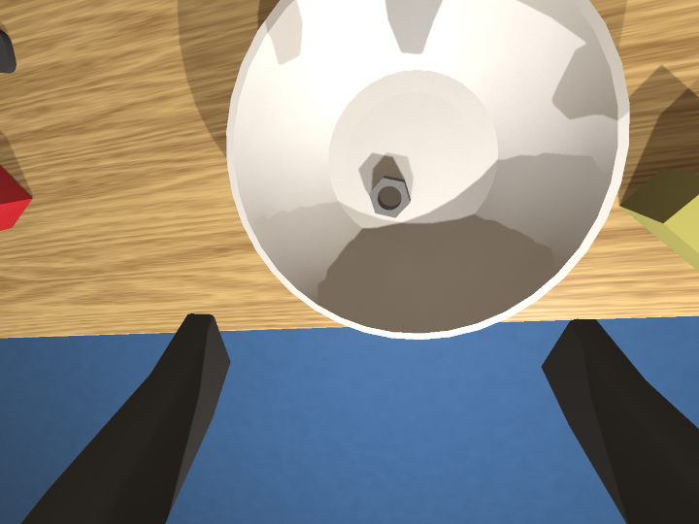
Estimate how far the bowl at pixel <442, 121> lies from the nut at pixel <389, 209> in the physical scene.
A. 14cm B. 8cm C. 2cm D. 4cm
D
Distance of the point at <45, 483> relative to the point at <608, 129>?
A. 1225cm B. 592cm C. 287cm D. 2533cm
C
depth of the nut at pixel <389, 209>
A. 16cm B. 24cm
A
Now determine: the bowl at pixel <442, 121> or the point at <608, 129>, which is farther from the camera?
A. the bowl at pixel <442, 121> B. the point at <608, 129>
A
Is the distance from the camera to the point at <10, 138> greater than the distance to the point at <418, 327>?
A. No B. Yes
B
Can you tell how far the point at <45, 483> is from the camera?
A. 420cm B. 900cm C. 196cm D. 92cm
C
What is the Euclidean distance between the point at <10, 138> and the point at <353, 241>?
A. 13cm B. 20cm C. 8cm
B
